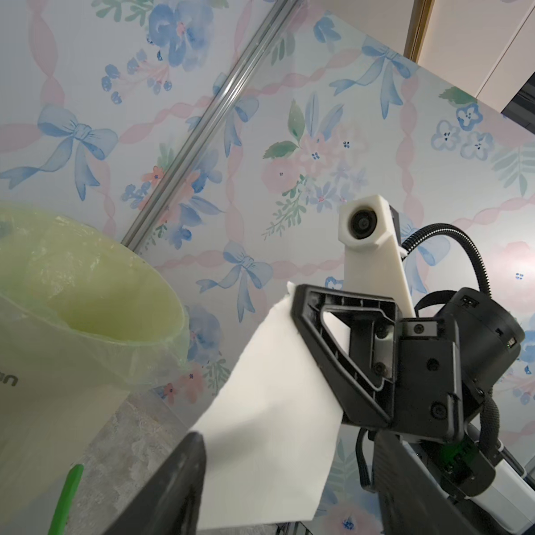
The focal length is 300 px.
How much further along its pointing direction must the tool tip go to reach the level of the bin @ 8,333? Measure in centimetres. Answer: Around 14.5 centimetres.
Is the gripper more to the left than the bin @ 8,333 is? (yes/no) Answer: No.
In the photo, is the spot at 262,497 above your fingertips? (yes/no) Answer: No.
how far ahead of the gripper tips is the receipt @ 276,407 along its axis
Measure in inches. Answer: Around 0.7 inches.
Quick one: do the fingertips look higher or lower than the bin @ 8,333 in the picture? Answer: Lower.
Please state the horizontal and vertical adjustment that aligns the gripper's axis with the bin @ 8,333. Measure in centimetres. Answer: Left by 24.2 centimetres / down by 7.1 centimetres.
